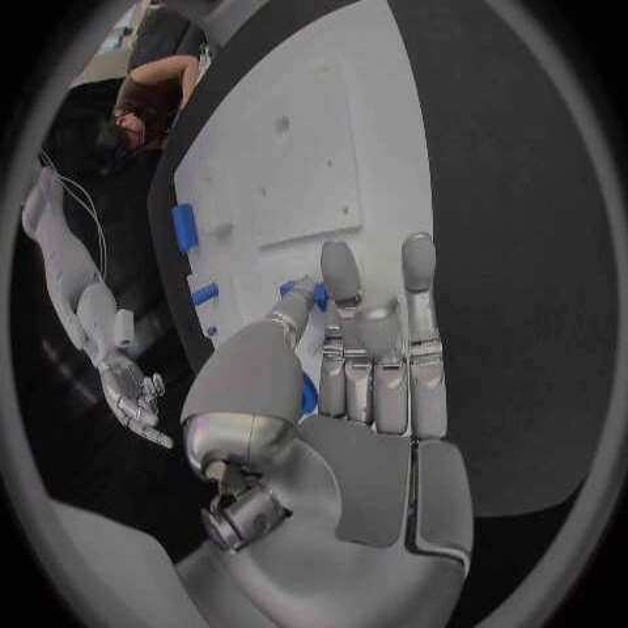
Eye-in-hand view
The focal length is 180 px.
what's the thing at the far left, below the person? a robot arm with a hand
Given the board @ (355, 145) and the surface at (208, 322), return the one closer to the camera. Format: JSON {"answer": "board @ (355, 145)"}
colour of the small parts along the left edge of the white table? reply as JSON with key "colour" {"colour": "blue"}
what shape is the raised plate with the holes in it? It's a roughly rectangular flat plate.
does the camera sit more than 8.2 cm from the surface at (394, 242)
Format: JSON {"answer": true}
